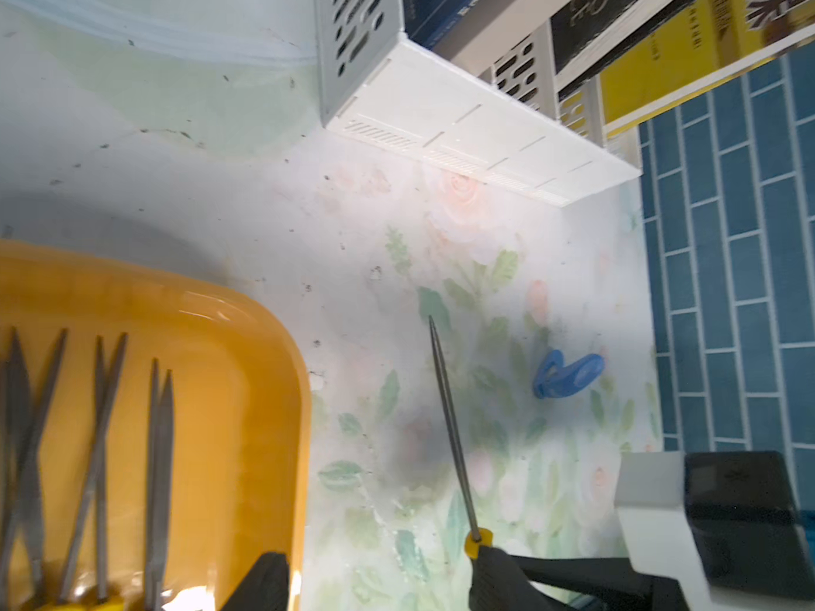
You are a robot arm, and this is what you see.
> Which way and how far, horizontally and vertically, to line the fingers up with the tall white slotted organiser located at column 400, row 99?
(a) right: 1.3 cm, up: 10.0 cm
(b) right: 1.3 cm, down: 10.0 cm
(a)
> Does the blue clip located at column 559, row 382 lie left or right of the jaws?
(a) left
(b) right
(b)
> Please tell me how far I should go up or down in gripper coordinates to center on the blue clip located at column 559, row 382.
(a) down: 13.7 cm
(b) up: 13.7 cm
(a)
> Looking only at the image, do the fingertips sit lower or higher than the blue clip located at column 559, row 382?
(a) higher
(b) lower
(b)
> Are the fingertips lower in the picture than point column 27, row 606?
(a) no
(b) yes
(a)
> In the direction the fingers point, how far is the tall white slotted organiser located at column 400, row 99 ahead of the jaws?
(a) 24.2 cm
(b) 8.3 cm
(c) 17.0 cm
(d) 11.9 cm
(a)
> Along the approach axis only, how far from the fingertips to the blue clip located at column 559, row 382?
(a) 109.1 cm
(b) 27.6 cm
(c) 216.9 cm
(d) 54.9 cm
(b)
